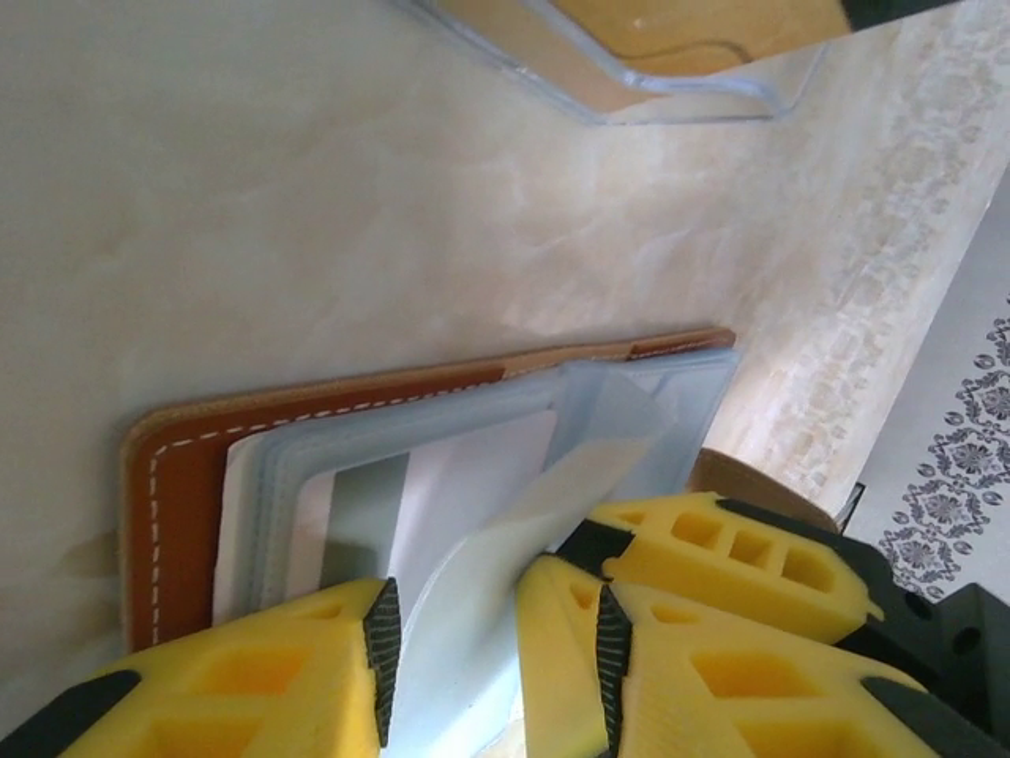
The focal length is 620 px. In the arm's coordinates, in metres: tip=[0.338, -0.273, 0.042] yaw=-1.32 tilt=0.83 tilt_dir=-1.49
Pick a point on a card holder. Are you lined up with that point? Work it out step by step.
Card holder: pixel (166, 491)
Where the gripper would land if lowered vertically: (424, 551)
Offset right in the picture ≈ -0.032 m
Offset up in the picture ≈ 0.032 m
Picture right, in the arm's axes = (cos(yaw), sin(yaw)) = (cos(-1.32), sin(-1.32)) = (0.248, -0.969)
Picture up, in the arm's axes = (-sin(yaw), cos(yaw)) = (0.969, 0.248)
Move = offset right · picture right + offset up · picture up = -0.032 · (0.248, -0.969) + 0.032 · (0.969, 0.248) = (0.023, 0.039) m
Target = tip + move = (0.338, -0.273) + (0.023, 0.039) = (0.361, -0.234) m
Length of the move = √(0.023² + 0.039²) = 0.045 m
Lined up (within 0.02 m)? 0.045 ≥ 0.02, so no
